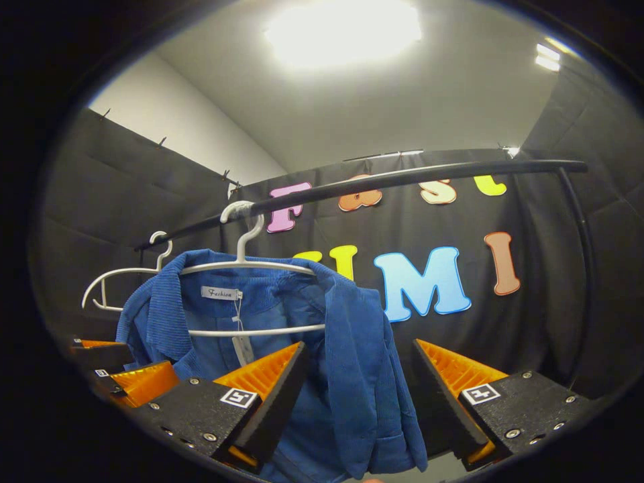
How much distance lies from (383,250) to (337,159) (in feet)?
7.440

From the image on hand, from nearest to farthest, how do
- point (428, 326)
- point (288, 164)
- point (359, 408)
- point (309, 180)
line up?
point (359, 408)
point (428, 326)
point (309, 180)
point (288, 164)

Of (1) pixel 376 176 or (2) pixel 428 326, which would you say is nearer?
(1) pixel 376 176

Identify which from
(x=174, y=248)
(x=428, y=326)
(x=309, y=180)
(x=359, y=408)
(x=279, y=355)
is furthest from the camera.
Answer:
(x=309, y=180)

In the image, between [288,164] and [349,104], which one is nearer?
[349,104]

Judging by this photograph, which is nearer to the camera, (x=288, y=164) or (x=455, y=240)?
(x=455, y=240)

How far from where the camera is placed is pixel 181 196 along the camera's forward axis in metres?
1.031

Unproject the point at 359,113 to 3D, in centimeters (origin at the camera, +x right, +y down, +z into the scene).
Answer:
(34.6, -159.9, 196.5)

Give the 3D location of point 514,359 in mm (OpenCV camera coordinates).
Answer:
(760, 566, 480)

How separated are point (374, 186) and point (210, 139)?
2340mm

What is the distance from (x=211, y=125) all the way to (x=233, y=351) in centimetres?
248.4

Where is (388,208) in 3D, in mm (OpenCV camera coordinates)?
(312, -181, 977)

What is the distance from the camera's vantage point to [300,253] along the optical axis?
1.052 metres

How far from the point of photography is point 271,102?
181.8 centimetres

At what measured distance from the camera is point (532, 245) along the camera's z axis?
1.952 ft

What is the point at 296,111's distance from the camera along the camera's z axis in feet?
6.416

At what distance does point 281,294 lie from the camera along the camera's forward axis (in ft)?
0.926

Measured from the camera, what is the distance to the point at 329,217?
1.090 meters

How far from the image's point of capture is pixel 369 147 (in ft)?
8.086

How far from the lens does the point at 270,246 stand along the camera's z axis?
1.147 m

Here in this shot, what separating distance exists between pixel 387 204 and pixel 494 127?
230.7 centimetres

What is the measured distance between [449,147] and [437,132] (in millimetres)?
338

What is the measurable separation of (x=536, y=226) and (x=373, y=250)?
0.778 metres
